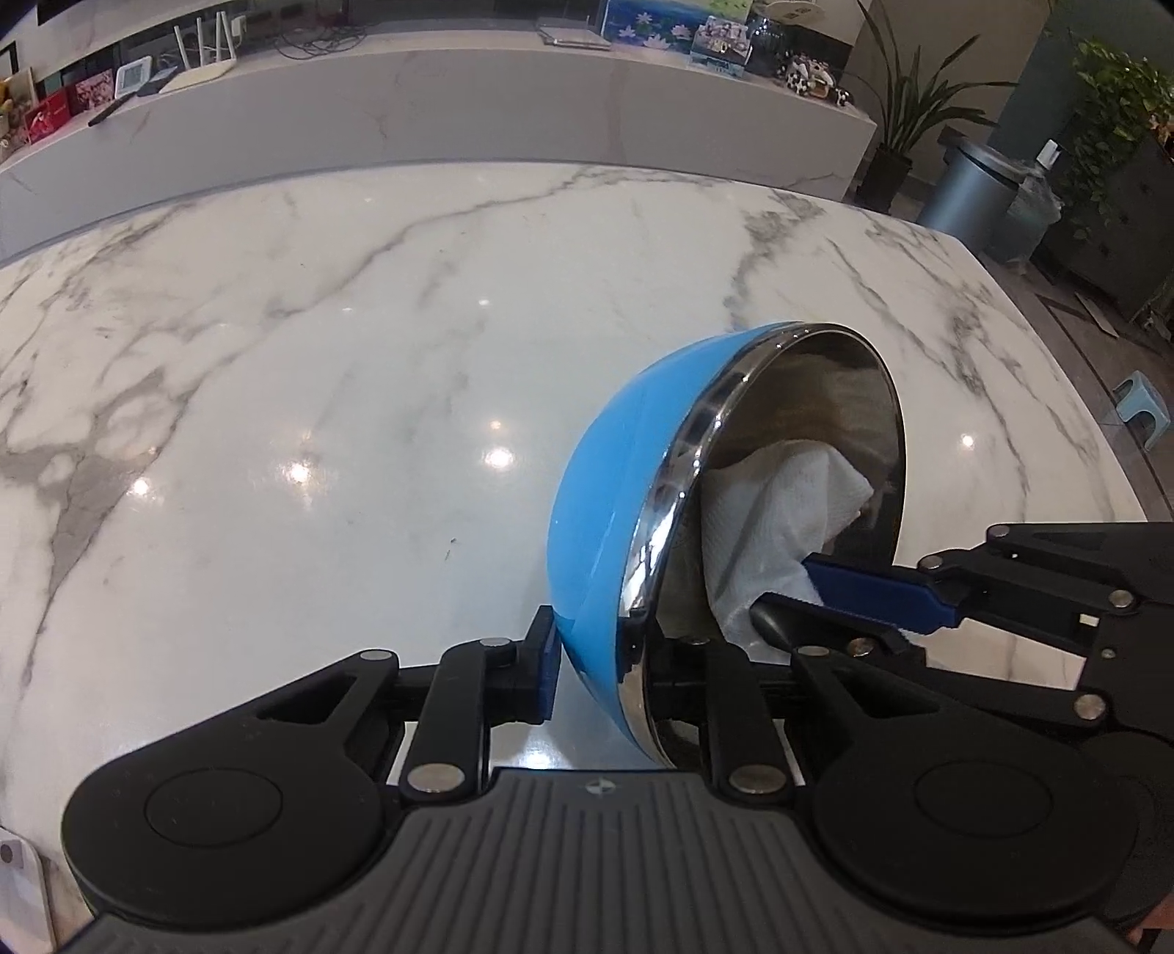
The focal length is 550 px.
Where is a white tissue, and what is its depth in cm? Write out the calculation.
Pixel: (772, 508)
Edges: (719, 626), (808, 440)
Span in pixels = sqrt((808 - 719)**2 + (626 - 440)**2) = 206 px
Actual span ~ 6.7 cm
Distance = focal length * actual span / span in pixels = 550 * 6.7 / 206 = 17.9 cm
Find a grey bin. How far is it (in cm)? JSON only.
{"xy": [976, 190], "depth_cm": 118.9}
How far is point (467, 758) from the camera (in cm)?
6.4
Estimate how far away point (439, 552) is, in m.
0.197
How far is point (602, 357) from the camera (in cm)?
26.7
